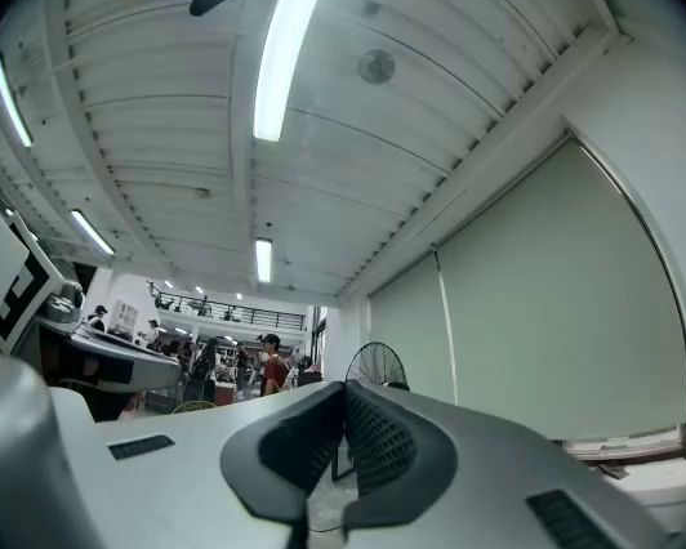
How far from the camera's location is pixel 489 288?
1.51 meters

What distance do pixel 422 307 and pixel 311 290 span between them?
2.75 metres

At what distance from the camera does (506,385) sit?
1.13m

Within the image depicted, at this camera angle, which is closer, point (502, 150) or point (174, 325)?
point (502, 150)

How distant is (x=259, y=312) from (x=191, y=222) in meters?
3.58

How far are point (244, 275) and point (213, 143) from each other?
2.72m

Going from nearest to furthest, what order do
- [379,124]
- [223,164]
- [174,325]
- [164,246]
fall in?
[379,124] → [223,164] → [164,246] → [174,325]

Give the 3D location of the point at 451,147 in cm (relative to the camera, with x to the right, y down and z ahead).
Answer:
(102.4, -121.1, 153.4)

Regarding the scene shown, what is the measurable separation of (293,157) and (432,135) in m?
1.31

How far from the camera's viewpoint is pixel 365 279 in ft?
11.15

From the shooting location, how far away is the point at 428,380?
1.93 metres

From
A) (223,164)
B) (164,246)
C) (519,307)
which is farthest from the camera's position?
(164,246)

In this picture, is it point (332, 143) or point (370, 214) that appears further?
point (370, 214)

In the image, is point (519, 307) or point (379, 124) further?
point (379, 124)

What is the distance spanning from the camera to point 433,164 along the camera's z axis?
172.4 centimetres

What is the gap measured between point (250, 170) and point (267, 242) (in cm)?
86.6

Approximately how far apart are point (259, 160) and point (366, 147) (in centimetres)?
105.3

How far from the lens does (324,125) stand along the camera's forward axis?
1.45m

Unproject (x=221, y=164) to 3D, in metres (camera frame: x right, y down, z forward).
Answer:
(-1.273, -1.166, 1.717)

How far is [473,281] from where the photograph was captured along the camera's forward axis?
5.522 ft

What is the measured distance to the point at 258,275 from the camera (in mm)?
3024

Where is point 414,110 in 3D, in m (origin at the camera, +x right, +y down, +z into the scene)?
(0.581, -1.355, 1.288)

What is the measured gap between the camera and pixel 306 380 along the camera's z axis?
13.506 feet
